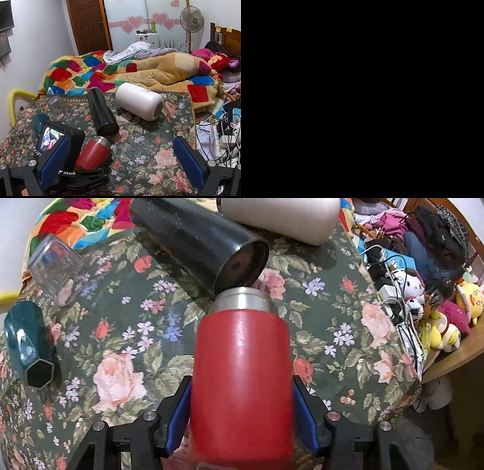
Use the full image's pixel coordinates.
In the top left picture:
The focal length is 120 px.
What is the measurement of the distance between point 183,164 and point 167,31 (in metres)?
2.251

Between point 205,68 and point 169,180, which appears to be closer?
point 169,180

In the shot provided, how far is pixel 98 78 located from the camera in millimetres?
742

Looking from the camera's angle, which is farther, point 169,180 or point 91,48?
point 91,48

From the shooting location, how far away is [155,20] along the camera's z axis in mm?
1723

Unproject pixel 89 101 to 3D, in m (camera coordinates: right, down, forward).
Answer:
(-0.103, 0.011, 0.397)

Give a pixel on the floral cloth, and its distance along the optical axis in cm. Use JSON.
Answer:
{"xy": [144, 160], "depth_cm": 25.9}

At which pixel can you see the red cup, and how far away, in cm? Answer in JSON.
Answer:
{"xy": [92, 156], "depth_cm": 23.5}

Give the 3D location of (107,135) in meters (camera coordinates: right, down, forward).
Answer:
(-0.037, 0.105, 0.328)

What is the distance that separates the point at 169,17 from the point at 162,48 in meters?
1.424

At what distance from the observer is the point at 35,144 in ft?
1.114

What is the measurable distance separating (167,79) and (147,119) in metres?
0.405

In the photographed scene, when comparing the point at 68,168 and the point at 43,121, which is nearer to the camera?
the point at 68,168

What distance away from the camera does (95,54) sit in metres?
1.116

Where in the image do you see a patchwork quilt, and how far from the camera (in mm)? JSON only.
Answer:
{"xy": [124, 71], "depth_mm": 829}

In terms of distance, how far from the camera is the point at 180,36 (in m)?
1.804

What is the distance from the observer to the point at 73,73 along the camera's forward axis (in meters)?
0.873

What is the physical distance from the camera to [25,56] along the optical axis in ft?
4.019

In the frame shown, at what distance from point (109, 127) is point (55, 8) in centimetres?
279.3

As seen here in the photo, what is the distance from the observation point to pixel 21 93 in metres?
1.139
